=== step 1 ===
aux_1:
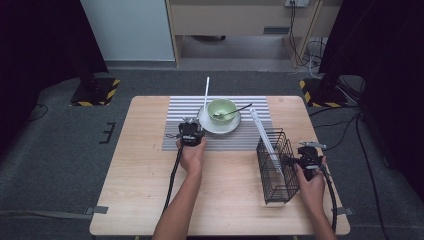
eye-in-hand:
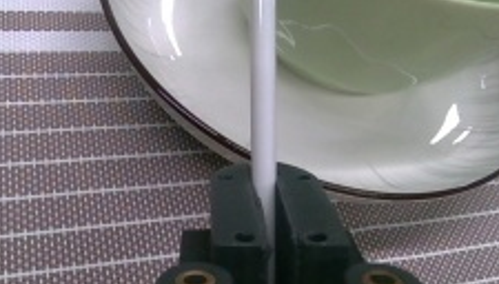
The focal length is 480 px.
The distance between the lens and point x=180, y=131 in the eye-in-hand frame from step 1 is 7.0 inches.
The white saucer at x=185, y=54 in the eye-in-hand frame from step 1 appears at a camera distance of 7.5 inches.
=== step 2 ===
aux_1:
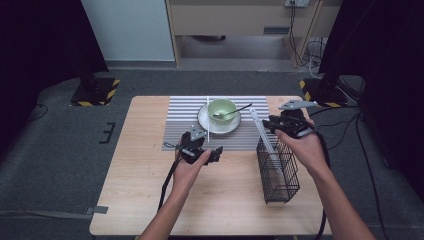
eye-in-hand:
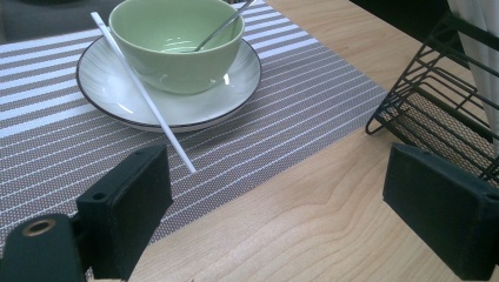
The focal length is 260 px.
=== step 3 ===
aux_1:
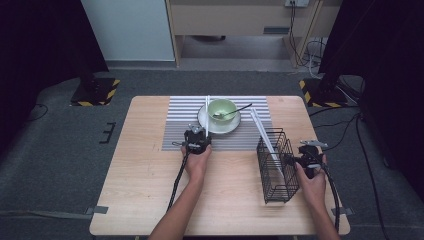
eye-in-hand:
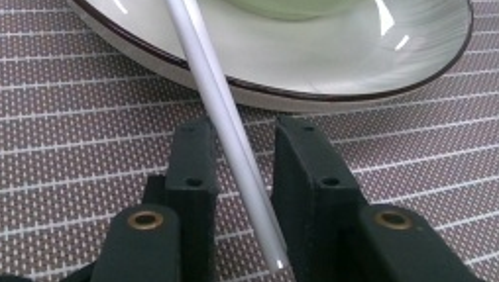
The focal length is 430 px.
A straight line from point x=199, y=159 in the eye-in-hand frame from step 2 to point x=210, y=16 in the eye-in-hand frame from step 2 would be 6.4 inches long.
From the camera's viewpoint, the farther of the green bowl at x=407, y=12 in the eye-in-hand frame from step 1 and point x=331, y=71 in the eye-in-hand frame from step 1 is point x=331, y=71 in the eye-in-hand frame from step 1.
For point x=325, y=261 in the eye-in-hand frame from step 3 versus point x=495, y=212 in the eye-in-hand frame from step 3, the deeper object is point x=495, y=212 in the eye-in-hand frame from step 3.
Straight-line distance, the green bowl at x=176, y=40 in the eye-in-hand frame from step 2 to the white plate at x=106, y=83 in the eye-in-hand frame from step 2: 3.5 inches.
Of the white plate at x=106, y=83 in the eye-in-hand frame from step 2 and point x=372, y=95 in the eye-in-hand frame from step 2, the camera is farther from point x=372, y=95 in the eye-in-hand frame from step 2.
